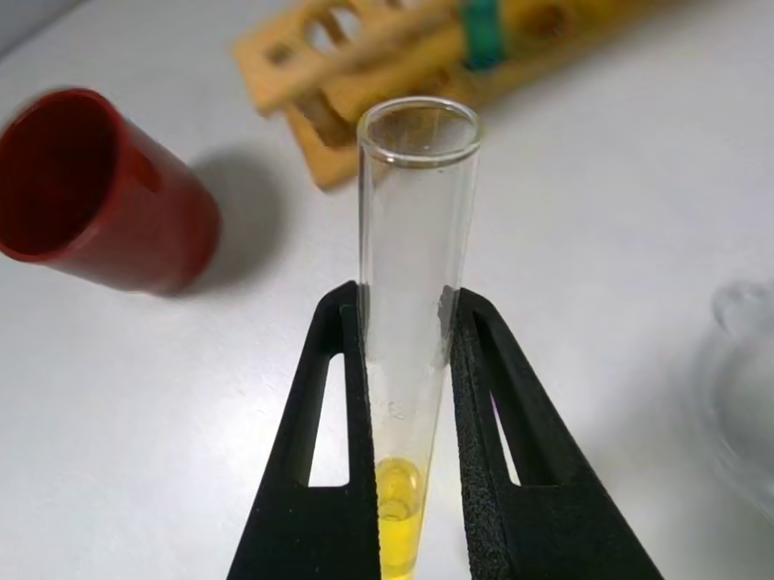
Suppose the tube leans over sideways onto the red cup. Which side of the tube should be propped, right or left, camera's view?

left

If the tube is struck on the side facing toward the red cup, which way does it get knocked from the camera's view, left or right?

right

If the two objects were actually the same size, which would look smaller in the image, the red cup or the tube?

the red cup

